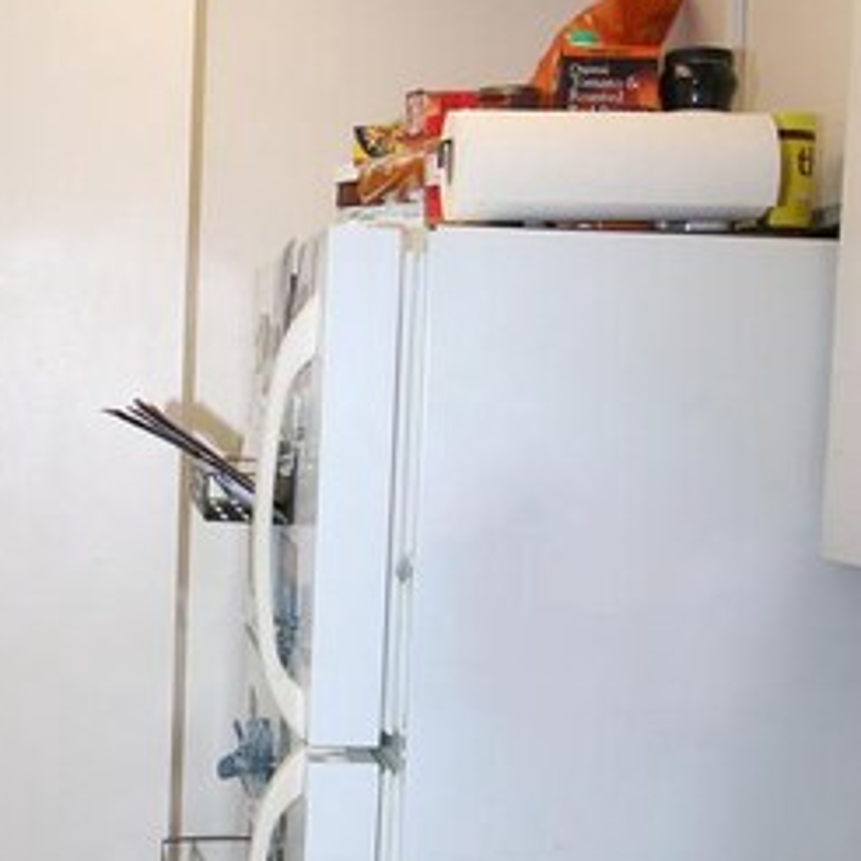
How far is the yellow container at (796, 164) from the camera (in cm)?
178.3
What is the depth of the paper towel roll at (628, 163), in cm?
175.7
